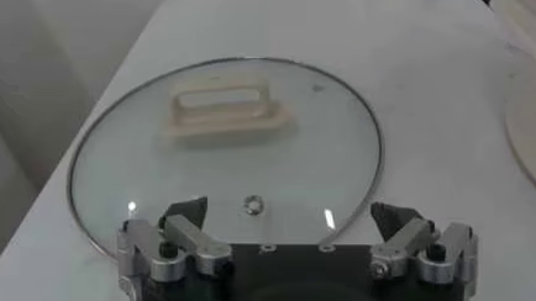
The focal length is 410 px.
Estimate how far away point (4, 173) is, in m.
0.654
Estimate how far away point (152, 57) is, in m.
0.513
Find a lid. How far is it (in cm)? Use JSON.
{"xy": [248, 132], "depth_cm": 37.5}
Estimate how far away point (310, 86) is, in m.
0.425
